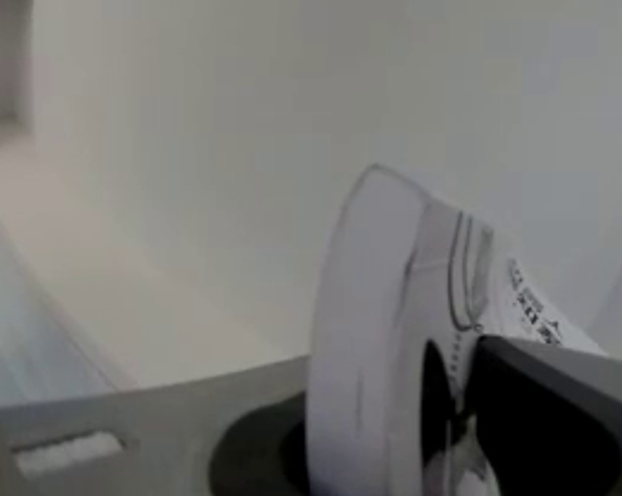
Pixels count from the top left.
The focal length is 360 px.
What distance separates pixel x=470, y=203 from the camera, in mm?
414 mm
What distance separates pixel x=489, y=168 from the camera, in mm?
375 mm
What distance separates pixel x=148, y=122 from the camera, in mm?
709 mm
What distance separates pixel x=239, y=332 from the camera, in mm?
868 mm
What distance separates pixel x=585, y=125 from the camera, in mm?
286 mm
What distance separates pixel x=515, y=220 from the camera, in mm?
389 mm
